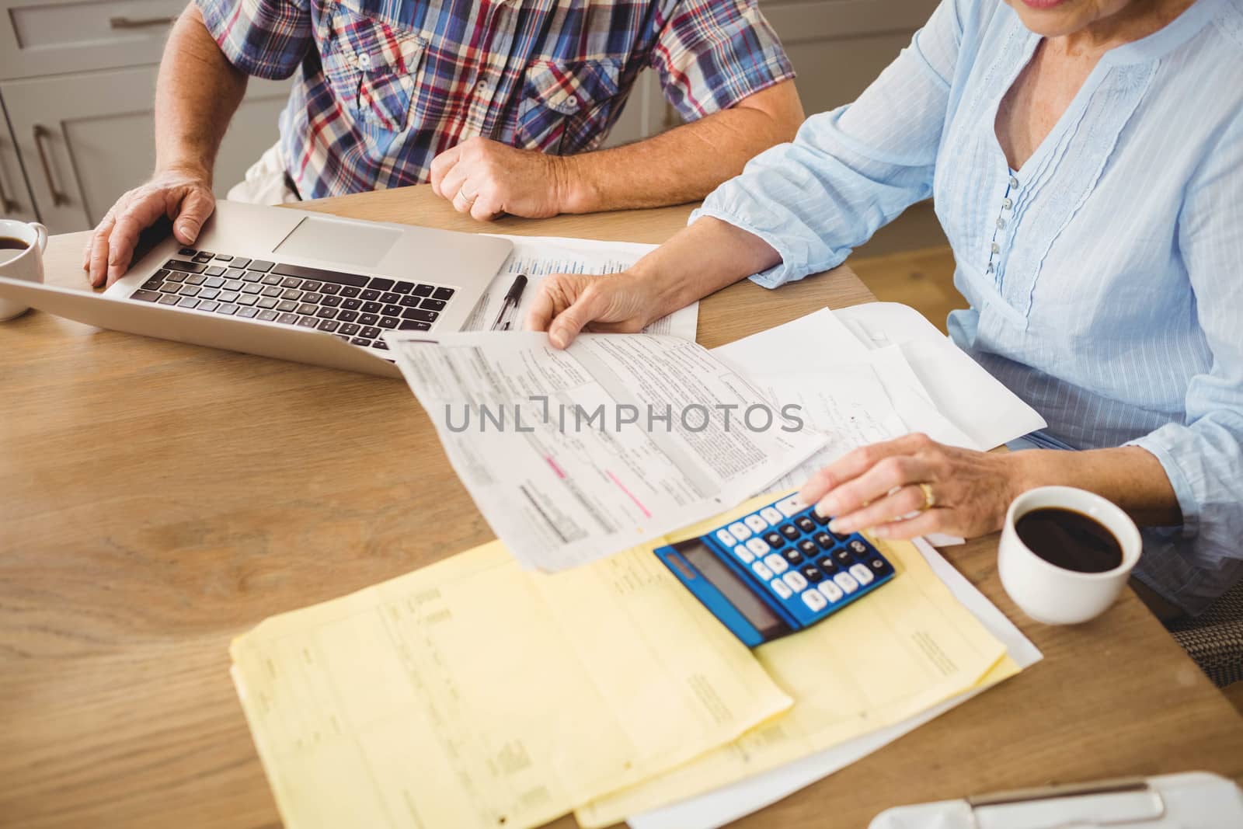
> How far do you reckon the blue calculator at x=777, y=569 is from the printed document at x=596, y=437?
16.6 cm
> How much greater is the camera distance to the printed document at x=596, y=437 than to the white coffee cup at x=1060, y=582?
12.4 cm
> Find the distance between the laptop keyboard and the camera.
101.0 cm
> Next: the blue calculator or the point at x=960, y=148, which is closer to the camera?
the blue calculator
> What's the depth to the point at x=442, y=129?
141.4 cm
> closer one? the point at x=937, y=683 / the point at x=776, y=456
the point at x=937, y=683
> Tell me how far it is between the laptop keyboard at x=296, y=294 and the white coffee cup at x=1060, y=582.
61.7 cm
